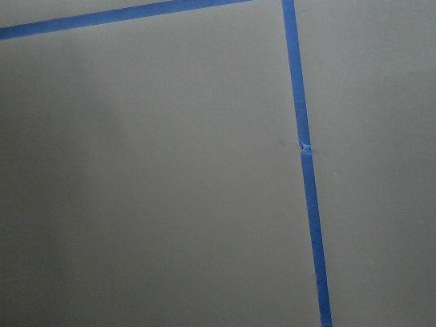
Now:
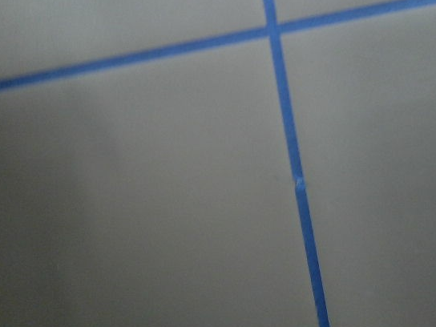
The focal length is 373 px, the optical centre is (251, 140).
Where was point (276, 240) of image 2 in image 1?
[278, 207]
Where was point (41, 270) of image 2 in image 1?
[34, 230]
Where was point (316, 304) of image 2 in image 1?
[316, 272]
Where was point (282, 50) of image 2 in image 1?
[295, 10]
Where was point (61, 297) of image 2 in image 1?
[55, 258]
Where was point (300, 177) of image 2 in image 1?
[307, 143]
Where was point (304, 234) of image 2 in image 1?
[307, 202]
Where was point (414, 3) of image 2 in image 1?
out of view
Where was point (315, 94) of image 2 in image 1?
[327, 58]
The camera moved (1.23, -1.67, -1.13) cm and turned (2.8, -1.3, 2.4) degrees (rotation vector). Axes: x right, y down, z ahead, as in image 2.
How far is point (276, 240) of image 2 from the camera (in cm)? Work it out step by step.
In image 1: (278, 207)
Lens distortion: small
Corrected for the turn = (278, 207) rotated by (-2.8, 1.3, -2.4) degrees = (290, 225)
Parallax in y = 225 - 240 = -15 px
Pixels from centre = 225 - 140 = 85 px
Depth = (focal length * move down - pixels from centre * move ahead) / parallax = (373 * (-1.67) - 85 * (-1.13)) / (-15) = (-622.91 - (-96.05)) / (-15) = -526.86 / (-15) = 35.1 cm
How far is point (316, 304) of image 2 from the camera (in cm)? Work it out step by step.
In image 1: (316, 272)
Lens distortion: small
Corrected for the turn = (316, 272) rotated by (-2.8, 1.3, -2.4) degrees = (332, 290)
Parallax in x = 332 - 316 = 16 px
Pixels from centre = 332 - 251 = 81 px
Depth = (focal length * move right - pixels from centre * move ahead) / parallax = (373 * 1.23 - 81 * (-1.13)) / 16 = (458.79 - (-91.53)) / 16 = 550.32 / 16 = 34.4 cm
